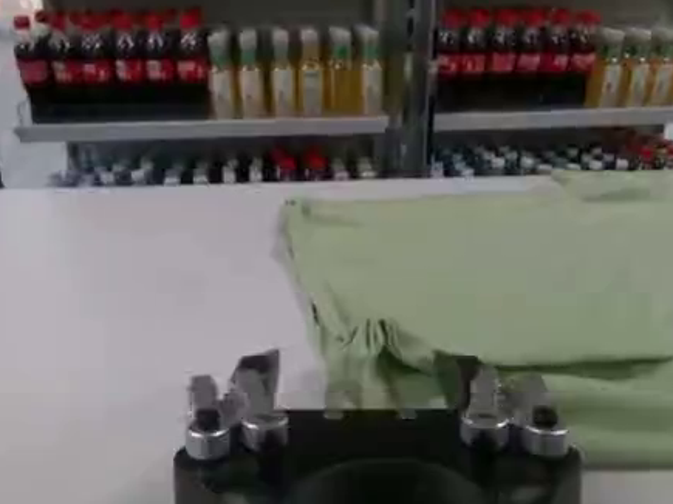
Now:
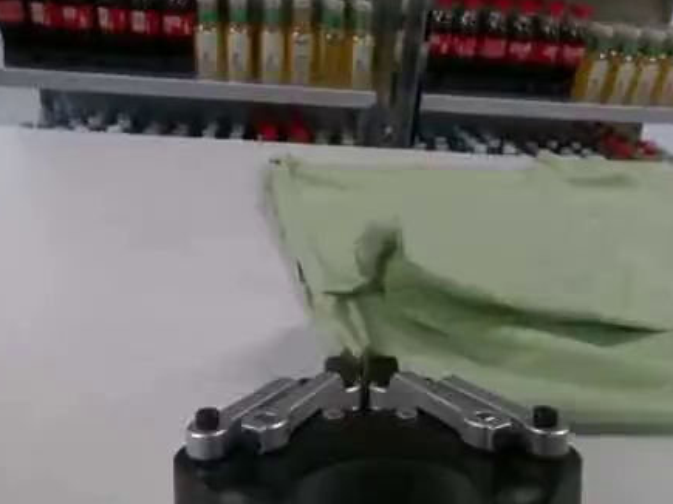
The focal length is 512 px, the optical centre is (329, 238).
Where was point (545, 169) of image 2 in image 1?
[559, 189]
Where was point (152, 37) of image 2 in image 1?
[168, 84]
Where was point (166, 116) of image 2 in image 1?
[186, 157]
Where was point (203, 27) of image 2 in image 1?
[216, 69]
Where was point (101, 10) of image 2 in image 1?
[118, 62]
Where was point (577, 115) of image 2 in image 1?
[594, 121]
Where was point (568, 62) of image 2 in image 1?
[580, 70]
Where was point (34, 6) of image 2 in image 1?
[56, 66]
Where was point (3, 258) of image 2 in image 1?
[35, 325]
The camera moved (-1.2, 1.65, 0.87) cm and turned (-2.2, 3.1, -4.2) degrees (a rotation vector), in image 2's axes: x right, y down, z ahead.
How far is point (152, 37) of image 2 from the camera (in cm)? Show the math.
Same point in image 1: (168, 84)
Lens distortion: small
Without the rotation = (168, 84) rotated by (2.2, -3.1, 4.2) degrees = (148, 46)
Shift in y = 46 - 37 = 9 px, too small to triangulate
Depth ≈ 117.1 cm
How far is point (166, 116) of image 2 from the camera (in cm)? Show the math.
Same point in image 1: (186, 157)
Lens distortion: small
Without the rotation = (186, 157) rotated by (2.2, -3.1, 4.2) degrees = (162, 124)
Shift in y = 124 - 116 = 8 px, too small to triangulate
Depth ≈ 143.5 cm
